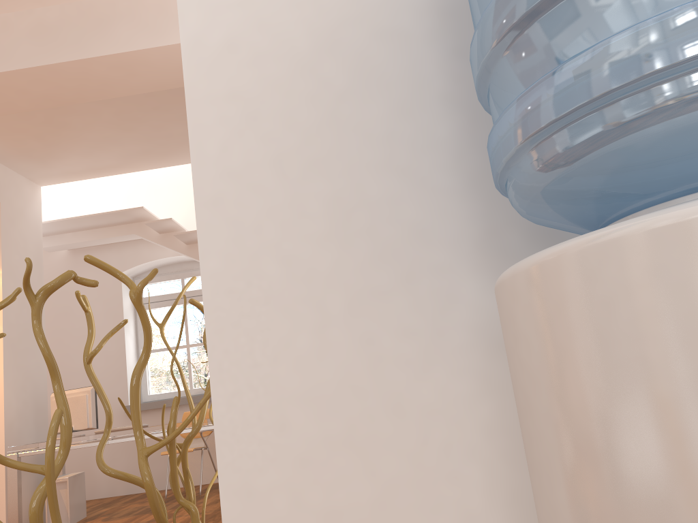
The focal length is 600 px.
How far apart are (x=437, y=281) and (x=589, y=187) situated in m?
0.33

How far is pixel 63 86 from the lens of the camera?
393 centimetres

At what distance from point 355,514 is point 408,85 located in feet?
1.89

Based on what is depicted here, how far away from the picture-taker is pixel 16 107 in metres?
4.11

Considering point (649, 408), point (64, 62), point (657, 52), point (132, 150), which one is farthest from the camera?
point (132, 150)

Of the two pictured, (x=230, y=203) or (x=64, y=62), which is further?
(x=64, y=62)

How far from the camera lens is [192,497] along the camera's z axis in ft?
3.46

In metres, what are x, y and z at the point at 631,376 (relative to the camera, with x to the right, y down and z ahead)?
(0.18, 0.07, 0.39)

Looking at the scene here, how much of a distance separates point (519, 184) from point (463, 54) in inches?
15.5

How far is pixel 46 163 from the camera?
19.5 ft

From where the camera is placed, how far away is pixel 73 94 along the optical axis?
4048mm

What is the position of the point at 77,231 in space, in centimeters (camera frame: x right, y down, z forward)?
(-312, -34, 694)

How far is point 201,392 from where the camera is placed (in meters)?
7.48

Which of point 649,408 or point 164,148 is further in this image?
point 164,148

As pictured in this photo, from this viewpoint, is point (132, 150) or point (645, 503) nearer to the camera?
point (645, 503)

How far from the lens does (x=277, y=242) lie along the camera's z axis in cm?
82

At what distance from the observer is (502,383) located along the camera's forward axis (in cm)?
76

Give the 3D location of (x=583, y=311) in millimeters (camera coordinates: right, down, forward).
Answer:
(161, 35, 417)

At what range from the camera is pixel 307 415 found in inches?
30.3

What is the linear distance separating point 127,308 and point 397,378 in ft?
24.1

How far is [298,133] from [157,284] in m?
9.29

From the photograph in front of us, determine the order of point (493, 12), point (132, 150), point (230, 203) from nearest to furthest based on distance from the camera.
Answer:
point (493, 12)
point (230, 203)
point (132, 150)

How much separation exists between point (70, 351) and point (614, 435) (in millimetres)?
7879
